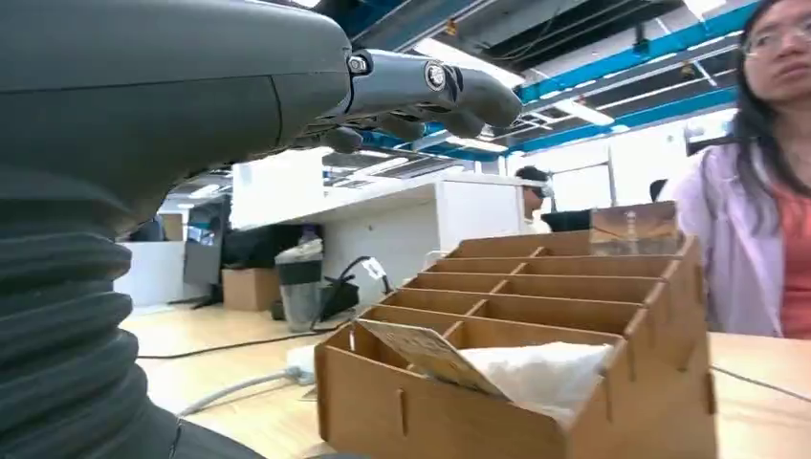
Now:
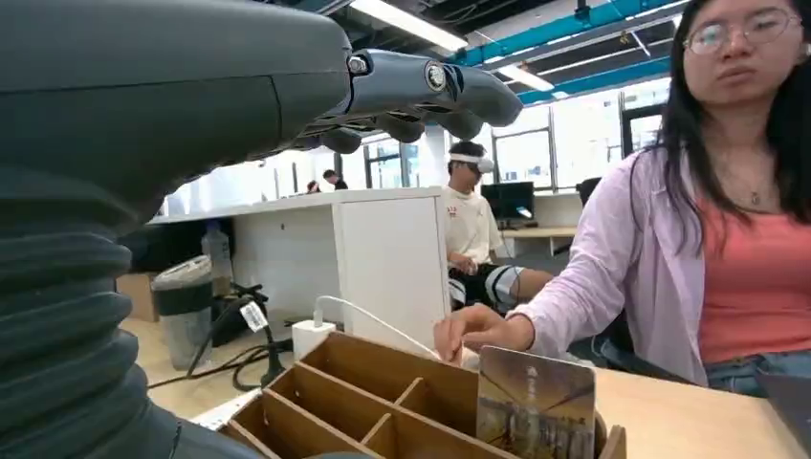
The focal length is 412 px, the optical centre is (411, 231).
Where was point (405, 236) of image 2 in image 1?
[494, 216]
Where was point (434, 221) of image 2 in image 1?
[516, 211]
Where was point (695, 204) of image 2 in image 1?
[770, 188]
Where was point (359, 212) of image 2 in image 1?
[458, 191]
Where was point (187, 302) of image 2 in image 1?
[306, 274]
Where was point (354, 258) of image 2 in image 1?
[453, 228]
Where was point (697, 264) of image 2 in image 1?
[775, 242]
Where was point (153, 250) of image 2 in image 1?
[259, 248]
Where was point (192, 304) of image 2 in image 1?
[309, 276]
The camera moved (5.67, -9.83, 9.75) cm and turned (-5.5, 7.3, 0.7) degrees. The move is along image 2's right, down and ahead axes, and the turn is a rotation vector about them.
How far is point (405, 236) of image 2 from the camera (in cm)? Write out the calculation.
Match in image 1: (494, 216)
Lens distortion: small
Corrected for the turn = (494, 216) rotated by (5.5, -7.3, -0.7) degrees = (440, 176)
Disparity in y = 176 - 236 = -60 px
Pixels from centre = 176 - 231 = -55 px
Depth = (focal length × move down - pixels from centre × move ahead) / disparity = (412 × (-9.83) - (-55) × 9.75) / (-60) = (-4049.96 - (-536.25)) / (-60) = -3513.71 / (-60) = 58.6 cm
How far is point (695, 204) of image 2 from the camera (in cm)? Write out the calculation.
Match in image 1: (770, 188)
Lens distortion: small
Corrected for the turn = (770, 188) rotated by (5.5, -7.3, -0.7) degrees = (690, 150)
Disparity in y = 150 - 204 = -54 px
Pixels from centre = 150 - 231 = -81 px
Depth = (focal length × move down - pixels from centre × move ahead) / disparity = (412 × (-9.83) - (-81) × 9.75) / (-54) = (-4049.96 - (-789.75)) / (-54) = -3260.21 / (-54) = 60.4 cm
